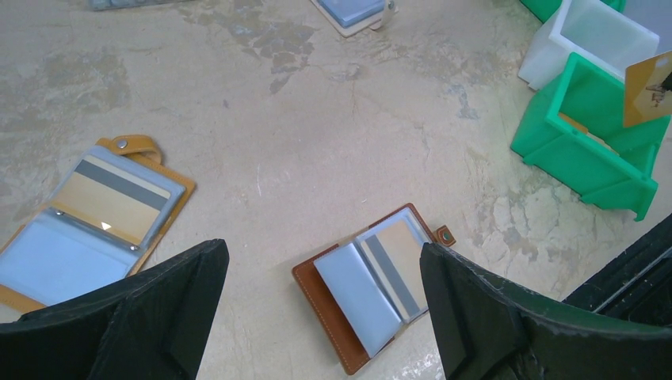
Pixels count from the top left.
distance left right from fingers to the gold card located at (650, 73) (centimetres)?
Right 30.4 centimetres

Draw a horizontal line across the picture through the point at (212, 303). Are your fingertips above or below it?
Above

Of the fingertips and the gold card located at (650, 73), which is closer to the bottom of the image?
The fingertips

